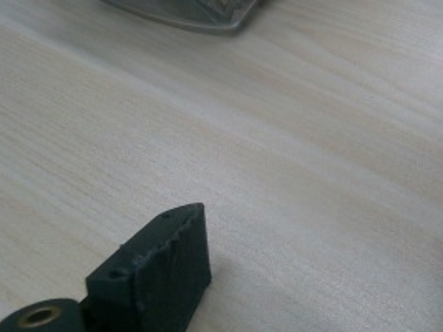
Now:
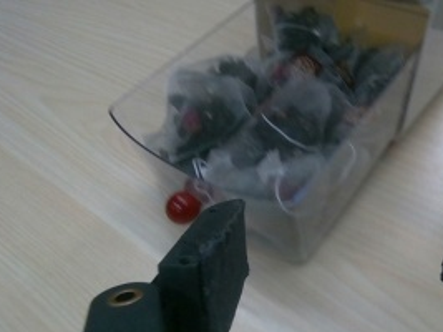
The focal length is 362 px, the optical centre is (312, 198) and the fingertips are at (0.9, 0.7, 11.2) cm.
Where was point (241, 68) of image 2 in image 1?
out of view
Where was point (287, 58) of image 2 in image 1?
out of view
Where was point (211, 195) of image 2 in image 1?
out of view
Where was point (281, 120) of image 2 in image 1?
out of view
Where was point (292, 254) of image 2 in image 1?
[220, 23]
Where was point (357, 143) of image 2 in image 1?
out of view
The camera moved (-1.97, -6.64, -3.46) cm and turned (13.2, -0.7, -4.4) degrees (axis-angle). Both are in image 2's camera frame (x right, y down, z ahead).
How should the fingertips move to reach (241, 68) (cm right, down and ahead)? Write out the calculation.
Match in image 1: out of view, so can't triangulate
Estimated depth: about 22.4 cm
Right of the camera = (x - centre x) * depth / focal length = (241 - 312) * 22.4 / 362 = -4.4 cm
Down from the camera = (y - centre y) * depth / focal length = (68 - 198) * 22.4 / 362 = -8.0 cm
From the fingertips = (right, down, depth) - fingertips = (-4.4, -8.0, 22.4) - (0.9, 0.7, 11.2) = (-5.3, -8.7, 11.2) cm
Between the fingers? no
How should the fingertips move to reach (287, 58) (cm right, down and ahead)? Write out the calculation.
Match in image 1: out of view, so can't triangulate
Estimated depth: about 22.4 cm
Right of the camera = (x - centre x) * depth / focal length = (287 - 312) * 22.4 / 362 = -1.5 cm
Down from the camera = (y - centre y) * depth / focal length = (58 - 198) * 22.4 / 362 = -8.7 cm
From the fingertips = (right, down, depth) - fingertips = (-1.5, -8.7, 22.4) - (0.9, 0.7, 11.2) = (-2.4, -9.4, 11.2) cm
Between the fingers? no
